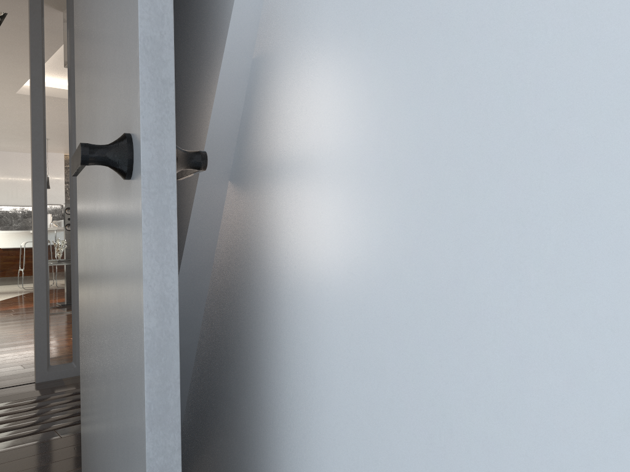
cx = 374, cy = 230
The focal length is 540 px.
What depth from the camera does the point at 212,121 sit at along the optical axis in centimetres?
84

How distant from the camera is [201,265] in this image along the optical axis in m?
1.00

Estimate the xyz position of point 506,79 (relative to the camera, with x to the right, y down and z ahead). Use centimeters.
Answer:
(9, -11, 39)

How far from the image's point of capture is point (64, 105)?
132 inches

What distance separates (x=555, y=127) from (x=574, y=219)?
0.06 metres

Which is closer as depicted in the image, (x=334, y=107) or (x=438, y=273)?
(x=438, y=273)

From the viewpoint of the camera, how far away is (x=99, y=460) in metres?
1.05

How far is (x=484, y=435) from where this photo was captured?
41 cm

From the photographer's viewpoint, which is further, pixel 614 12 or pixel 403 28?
pixel 403 28

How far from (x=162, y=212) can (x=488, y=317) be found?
43cm

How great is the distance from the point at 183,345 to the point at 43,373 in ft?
8.96

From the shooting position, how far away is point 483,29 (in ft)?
1.33

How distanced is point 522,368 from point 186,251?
2.41 ft

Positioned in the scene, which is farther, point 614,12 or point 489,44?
point 489,44

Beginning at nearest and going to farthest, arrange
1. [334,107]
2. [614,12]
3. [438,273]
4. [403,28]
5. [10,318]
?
[614,12] < [438,273] < [403,28] < [334,107] < [10,318]

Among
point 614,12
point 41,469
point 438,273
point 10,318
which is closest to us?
point 614,12

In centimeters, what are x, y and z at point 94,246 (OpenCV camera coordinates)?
(-56, 3, 108)

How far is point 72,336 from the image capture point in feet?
11.0

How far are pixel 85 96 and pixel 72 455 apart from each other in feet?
5.28

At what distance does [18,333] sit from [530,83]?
18.7 ft

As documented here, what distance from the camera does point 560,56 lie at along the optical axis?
13.6 inches

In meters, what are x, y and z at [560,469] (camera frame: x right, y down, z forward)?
(0.12, 0.16, 0.35)

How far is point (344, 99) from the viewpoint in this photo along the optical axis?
1.92 feet
